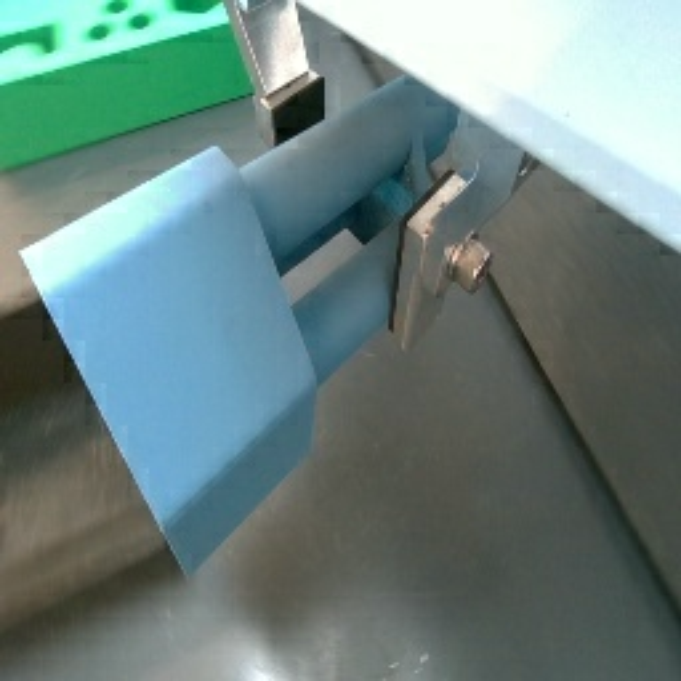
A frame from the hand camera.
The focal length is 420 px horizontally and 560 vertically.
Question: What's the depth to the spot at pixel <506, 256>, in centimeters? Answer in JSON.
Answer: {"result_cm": 26}

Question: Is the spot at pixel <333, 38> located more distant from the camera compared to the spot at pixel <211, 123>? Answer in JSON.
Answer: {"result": true}

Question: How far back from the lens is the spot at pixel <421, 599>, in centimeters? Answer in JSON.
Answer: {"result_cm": 19}

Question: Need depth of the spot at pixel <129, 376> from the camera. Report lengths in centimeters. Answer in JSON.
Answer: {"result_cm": 8}

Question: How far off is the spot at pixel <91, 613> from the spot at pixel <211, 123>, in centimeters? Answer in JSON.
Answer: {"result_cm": 28}

